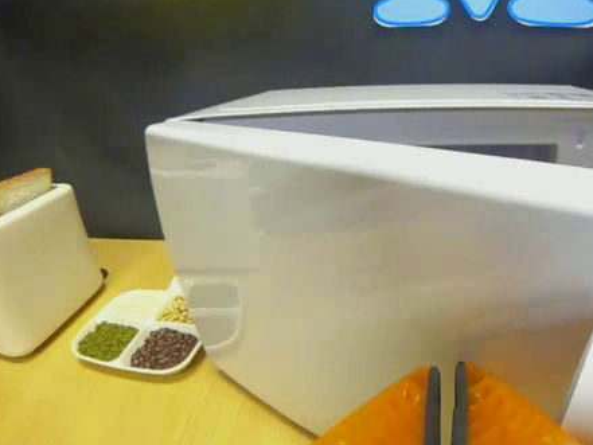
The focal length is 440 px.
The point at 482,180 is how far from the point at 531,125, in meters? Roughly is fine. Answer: 0.16 m.
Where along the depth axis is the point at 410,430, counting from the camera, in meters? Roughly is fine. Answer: 0.10 m.
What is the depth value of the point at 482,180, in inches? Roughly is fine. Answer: 5 in.
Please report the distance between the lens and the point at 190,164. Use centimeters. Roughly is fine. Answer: 23 cm.
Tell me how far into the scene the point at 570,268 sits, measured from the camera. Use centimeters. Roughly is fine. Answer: 10 cm.
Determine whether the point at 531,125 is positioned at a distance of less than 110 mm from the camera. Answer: No.
